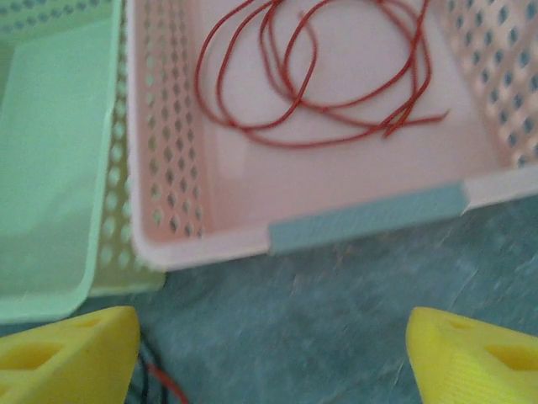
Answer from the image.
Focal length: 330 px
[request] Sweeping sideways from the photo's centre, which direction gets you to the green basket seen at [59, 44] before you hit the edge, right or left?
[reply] Left
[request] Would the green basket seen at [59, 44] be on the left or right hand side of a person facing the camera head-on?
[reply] Right
